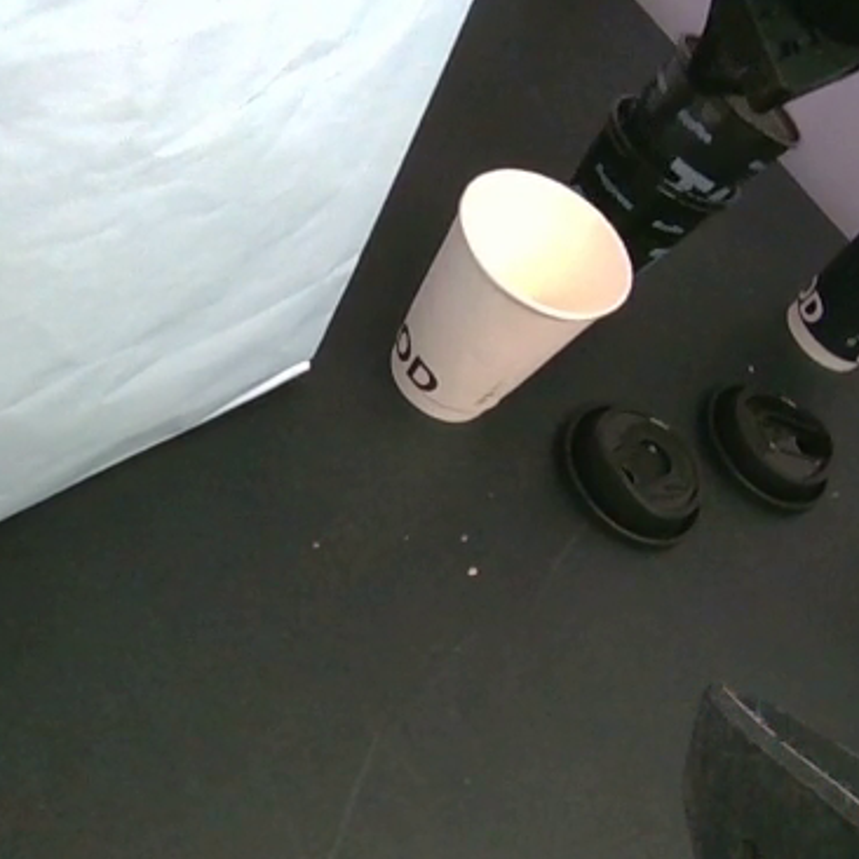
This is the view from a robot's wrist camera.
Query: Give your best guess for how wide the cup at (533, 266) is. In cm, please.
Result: 7.5 cm
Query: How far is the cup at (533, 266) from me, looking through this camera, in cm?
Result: 46.0 cm
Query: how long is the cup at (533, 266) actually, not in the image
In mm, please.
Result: 126 mm
